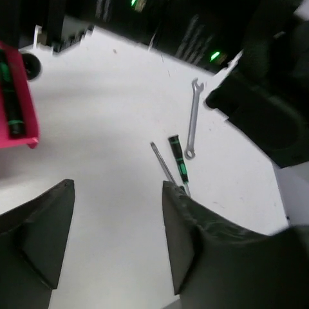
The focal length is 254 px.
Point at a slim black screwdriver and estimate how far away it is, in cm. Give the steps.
Pixel: (178, 158)
Opposite edges: (173, 136), (188, 183)
Span in pixels = √((188 - 173)² + (183 - 136)²) = 49 px
Actual span ≈ 9.9 cm
Depth = focal length × actual span / span in pixels = 254 × 9.9 / 49 = 51.3 cm
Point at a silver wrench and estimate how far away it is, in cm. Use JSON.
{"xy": [191, 119], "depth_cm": 54.1}
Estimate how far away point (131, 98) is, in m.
0.480
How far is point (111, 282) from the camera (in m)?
0.406
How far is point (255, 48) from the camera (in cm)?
13.2
